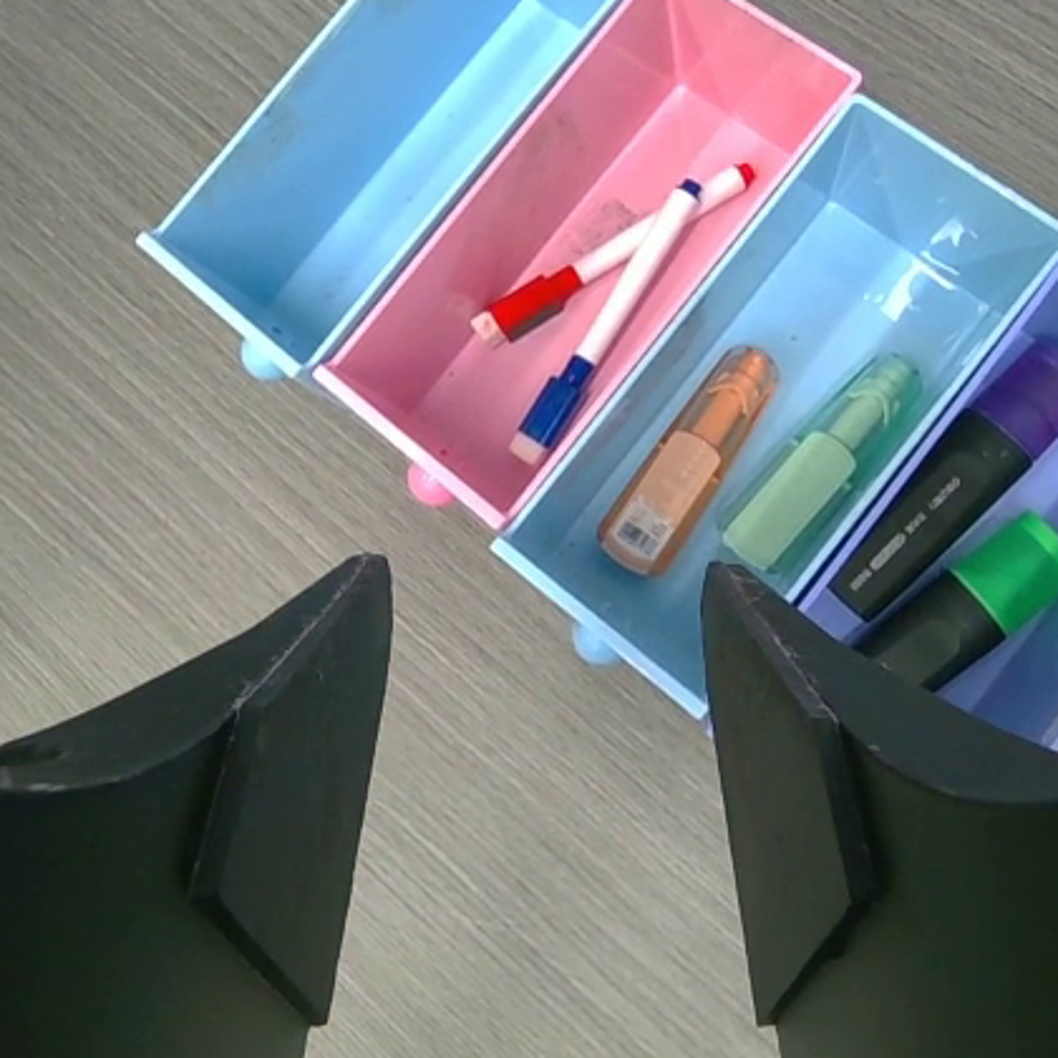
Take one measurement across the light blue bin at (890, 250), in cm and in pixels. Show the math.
Physical size ≈ 17.8 cm
Edges: (583, 650), (966, 163)
Apparent size = √((966 - 583)² + (650 - 163)²) = 620 px
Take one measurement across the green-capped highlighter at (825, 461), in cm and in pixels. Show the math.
Physical size ≈ 2.4 cm
Edges: (793, 433), (850, 483)
Apparent size = √((850 - 793)² + (483 - 433)²) = 76 px
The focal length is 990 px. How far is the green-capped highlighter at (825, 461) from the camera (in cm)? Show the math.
Distance = focal length × physical size / apparent size = 990 × 2.4 / 76 = 31.3 cm
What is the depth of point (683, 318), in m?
0.279
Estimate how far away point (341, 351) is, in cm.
29.4
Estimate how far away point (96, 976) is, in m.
0.062
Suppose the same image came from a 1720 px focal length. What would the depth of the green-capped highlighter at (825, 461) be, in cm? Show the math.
Distance = focal length × physical size / apparent size = 1720 × 2.4 / 76 = 54.3 cm
